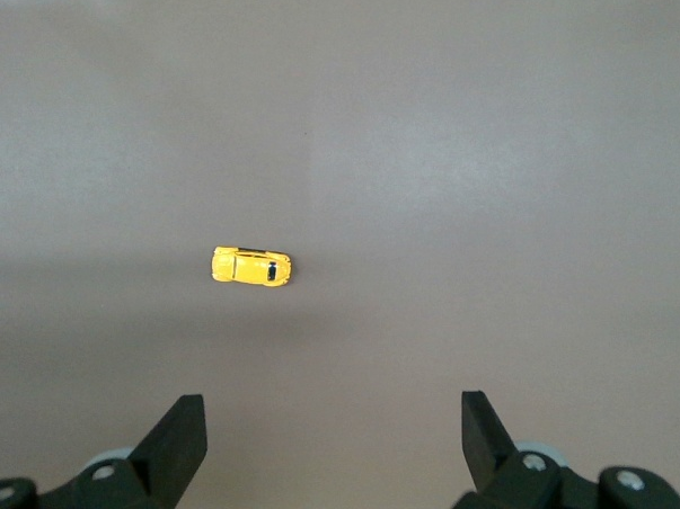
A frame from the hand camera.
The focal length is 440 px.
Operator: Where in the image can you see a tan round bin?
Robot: not in view
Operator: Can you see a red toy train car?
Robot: no
